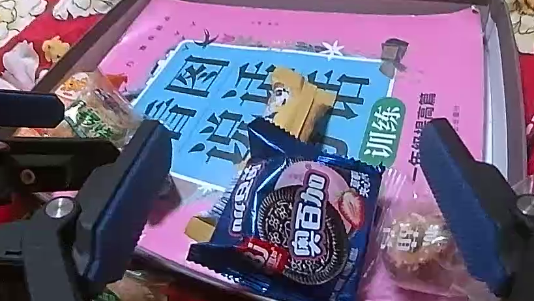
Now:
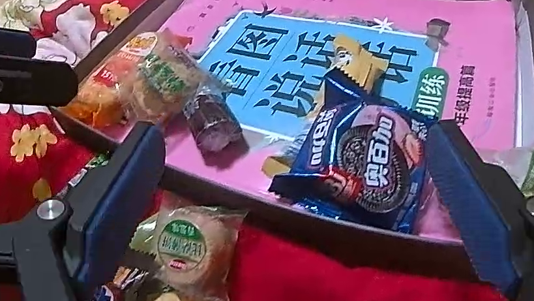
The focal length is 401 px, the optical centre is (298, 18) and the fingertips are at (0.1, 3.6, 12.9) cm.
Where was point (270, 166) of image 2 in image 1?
[195, 228]
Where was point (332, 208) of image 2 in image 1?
[259, 279]
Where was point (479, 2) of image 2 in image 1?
[442, 16]
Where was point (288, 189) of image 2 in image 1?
[208, 259]
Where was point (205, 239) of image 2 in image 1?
out of view
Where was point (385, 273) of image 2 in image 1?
out of view
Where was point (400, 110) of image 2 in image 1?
[337, 161]
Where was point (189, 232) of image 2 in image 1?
[111, 300]
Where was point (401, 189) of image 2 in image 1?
[338, 256]
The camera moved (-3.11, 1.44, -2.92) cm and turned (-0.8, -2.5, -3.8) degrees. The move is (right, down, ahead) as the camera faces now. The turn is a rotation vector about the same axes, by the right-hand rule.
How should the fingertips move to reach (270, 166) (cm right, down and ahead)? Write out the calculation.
Match in image 1: (195, 228)
Lens distortion: too large to triangulate
Depth ≈ 18.8 cm
Right of the camera ≈ -1.4 cm
Down from the camera ≈ 7.3 cm
Offset = (right, down, depth) - fingertips = (-1.4, 7.3, 18.8) - (0.1, 3.6, 12.9) = (-1.5, 3.7, 5.9) cm
Would closing now pinch that exact spot? no
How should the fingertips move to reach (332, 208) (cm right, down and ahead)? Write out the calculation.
Match in image 1: (259, 279)
Lens distortion: too large to triangulate
Depth ≈ 16.3 cm
Right of the camera ≈ 1.5 cm
Down from the camera ≈ 8.4 cm
Offset = (right, down, depth) - fingertips = (1.5, 8.4, 16.3) - (0.1, 3.6, 12.9) = (1.4, 4.8, 3.4) cm
Would closing now pinch that exact spot? no
